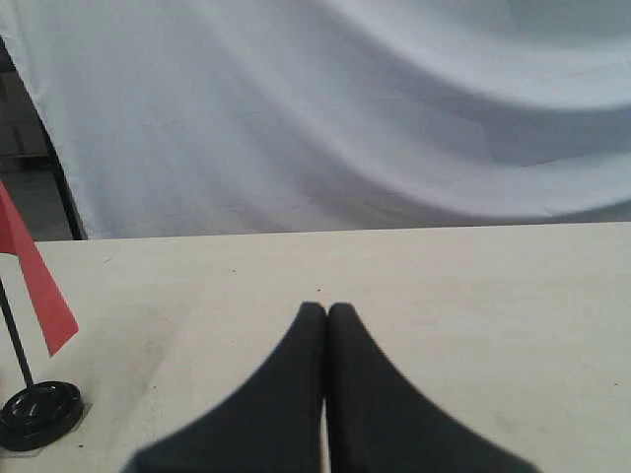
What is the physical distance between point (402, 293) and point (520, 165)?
2.657ft

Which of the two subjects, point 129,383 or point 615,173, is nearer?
point 129,383

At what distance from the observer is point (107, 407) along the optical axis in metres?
0.422

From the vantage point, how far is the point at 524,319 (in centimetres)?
48.7

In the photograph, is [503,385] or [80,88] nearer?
[503,385]

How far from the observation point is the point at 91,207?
1411mm

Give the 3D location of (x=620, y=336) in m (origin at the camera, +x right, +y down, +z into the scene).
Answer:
(0.283, 0.111, 0.452)

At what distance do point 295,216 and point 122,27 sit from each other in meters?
0.622

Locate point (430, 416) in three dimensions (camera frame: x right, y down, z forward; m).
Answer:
(0.017, 0.029, 0.071)

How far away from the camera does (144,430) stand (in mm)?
395

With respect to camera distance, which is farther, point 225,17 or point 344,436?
point 225,17

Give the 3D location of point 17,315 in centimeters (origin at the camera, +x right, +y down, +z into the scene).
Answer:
(-35.0, 11.8, 57.8)

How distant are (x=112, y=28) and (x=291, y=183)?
1.852ft

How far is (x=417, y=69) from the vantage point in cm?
112.3

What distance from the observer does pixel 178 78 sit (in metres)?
1.202

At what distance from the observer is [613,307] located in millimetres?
492

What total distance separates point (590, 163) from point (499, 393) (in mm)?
995

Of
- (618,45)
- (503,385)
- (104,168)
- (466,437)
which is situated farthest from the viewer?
(104,168)

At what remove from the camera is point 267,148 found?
124.9cm

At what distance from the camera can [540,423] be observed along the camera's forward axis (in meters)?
0.370

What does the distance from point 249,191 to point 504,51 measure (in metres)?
0.705

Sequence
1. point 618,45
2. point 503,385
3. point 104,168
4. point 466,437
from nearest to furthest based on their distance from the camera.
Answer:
point 466,437 → point 503,385 → point 618,45 → point 104,168

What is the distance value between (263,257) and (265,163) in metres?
0.638
